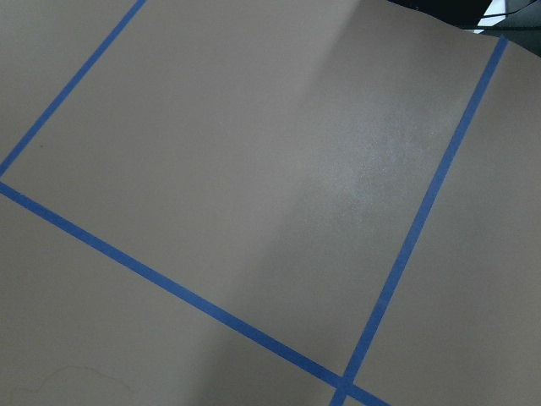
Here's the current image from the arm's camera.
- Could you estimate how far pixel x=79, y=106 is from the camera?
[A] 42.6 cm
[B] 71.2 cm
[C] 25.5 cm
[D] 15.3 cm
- [A] 42.6 cm
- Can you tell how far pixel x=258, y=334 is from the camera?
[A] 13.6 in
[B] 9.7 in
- [A] 13.6 in
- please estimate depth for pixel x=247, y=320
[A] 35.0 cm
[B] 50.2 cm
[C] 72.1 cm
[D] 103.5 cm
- [A] 35.0 cm
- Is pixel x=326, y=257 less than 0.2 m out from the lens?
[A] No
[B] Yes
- [A] No
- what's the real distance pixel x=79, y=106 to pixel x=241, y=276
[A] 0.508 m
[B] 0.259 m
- [B] 0.259 m
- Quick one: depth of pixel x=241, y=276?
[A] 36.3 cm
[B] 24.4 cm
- [A] 36.3 cm
